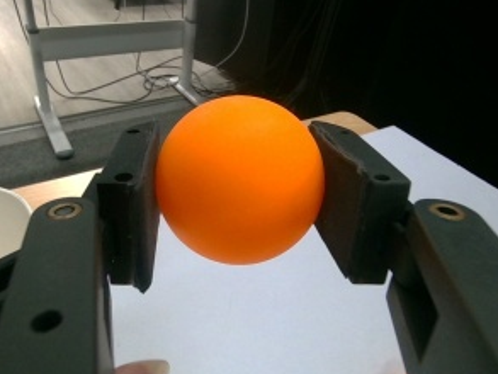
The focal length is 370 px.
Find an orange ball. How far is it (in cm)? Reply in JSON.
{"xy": [238, 167], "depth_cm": 9.1}
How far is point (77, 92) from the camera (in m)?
2.023
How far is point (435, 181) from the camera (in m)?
0.541
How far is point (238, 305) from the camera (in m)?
0.339
